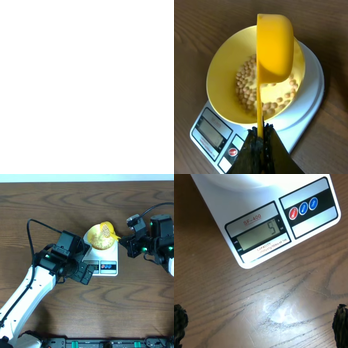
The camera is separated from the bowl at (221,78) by 0.21 meters.
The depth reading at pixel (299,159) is 0.20 meters.
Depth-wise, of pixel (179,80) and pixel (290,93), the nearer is pixel (290,93).
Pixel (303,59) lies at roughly 0.15 meters from the camera.
